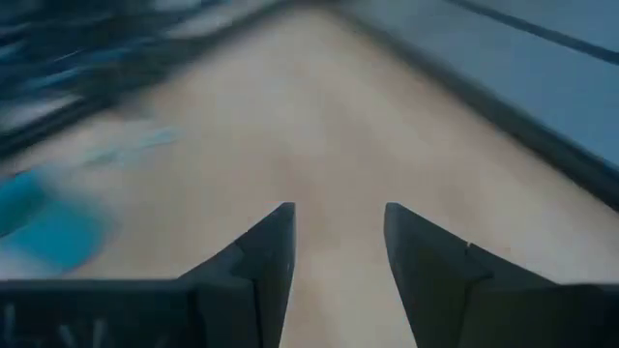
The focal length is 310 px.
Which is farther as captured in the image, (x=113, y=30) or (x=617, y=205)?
(x=113, y=30)

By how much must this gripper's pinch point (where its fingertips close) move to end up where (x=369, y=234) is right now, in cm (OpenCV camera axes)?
(4.6, 3.8, 18.3)

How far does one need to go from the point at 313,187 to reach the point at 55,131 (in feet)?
2.024

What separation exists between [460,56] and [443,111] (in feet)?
5.117

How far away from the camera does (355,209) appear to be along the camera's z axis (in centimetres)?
31.4

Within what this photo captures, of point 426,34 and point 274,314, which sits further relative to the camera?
point 426,34

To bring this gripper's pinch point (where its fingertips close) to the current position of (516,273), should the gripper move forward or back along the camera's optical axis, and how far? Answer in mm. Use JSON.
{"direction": "back", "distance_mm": 46}

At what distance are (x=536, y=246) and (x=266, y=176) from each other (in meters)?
0.273

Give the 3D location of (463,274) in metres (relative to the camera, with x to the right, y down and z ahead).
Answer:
(0.031, 0.020, 0.063)

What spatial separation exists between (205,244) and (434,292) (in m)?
0.310

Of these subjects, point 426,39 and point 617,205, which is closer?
point 617,205

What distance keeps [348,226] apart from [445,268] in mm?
237

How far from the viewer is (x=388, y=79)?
0.427 metres

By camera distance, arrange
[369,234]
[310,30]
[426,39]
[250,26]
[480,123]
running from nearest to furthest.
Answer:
[369,234] < [480,123] < [310,30] < [250,26] < [426,39]

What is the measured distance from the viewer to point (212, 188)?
398mm

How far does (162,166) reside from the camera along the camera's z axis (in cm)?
46.2

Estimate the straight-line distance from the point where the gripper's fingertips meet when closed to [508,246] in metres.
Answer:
0.203

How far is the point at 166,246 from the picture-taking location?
0.358 meters

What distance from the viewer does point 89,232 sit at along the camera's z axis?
1.238ft

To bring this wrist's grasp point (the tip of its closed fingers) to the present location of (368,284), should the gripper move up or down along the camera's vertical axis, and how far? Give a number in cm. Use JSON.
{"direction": "down", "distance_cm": 7.5}

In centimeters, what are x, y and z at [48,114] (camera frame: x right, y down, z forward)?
(-54.4, -12.3, 65.0)

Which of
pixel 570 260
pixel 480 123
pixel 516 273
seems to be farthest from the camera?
pixel 480 123

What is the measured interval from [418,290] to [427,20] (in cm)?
225.7

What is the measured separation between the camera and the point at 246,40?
657 millimetres

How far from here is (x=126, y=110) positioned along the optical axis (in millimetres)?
620

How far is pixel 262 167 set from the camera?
1.291 feet

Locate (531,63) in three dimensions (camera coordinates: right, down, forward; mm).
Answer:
(1056, -522, 1472)
